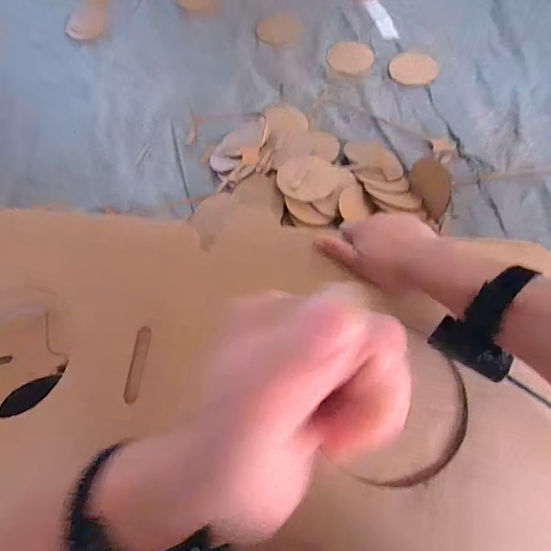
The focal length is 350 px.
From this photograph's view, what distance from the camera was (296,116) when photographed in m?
1.189

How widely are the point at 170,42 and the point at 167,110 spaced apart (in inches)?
14.84

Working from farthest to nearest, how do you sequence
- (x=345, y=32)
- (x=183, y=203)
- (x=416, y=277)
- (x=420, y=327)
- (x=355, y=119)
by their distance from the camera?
1. (x=345, y=32)
2. (x=355, y=119)
3. (x=183, y=203)
4. (x=420, y=327)
5. (x=416, y=277)

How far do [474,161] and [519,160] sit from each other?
5.47 inches

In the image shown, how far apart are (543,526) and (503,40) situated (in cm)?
153.9

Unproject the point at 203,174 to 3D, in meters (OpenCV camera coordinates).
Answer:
(-0.234, -0.327, 1.149)

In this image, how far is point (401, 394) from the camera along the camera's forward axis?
1.231 feet

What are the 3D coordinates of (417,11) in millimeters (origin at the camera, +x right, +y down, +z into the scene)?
(554, -1026, 1380)

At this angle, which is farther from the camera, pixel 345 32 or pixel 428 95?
pixel 345 32

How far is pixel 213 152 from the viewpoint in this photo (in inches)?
45.76

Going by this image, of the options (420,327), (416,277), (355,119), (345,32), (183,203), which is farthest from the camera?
(345,32)

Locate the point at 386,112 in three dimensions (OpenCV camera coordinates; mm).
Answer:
(372, -548, 1187)

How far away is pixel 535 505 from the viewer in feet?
1.044

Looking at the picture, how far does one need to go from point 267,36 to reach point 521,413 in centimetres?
152.2

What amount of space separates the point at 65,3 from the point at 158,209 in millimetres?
1164

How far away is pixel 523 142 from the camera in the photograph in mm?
1099

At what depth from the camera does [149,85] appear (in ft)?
4.232

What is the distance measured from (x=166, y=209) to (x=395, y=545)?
3.214 ft

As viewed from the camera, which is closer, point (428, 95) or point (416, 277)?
point (416, 277)

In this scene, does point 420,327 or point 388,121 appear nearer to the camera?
point 420,327

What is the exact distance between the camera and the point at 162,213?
1076 mm

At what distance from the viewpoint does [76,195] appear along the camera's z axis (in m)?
1.135

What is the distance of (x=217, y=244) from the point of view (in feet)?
3.692
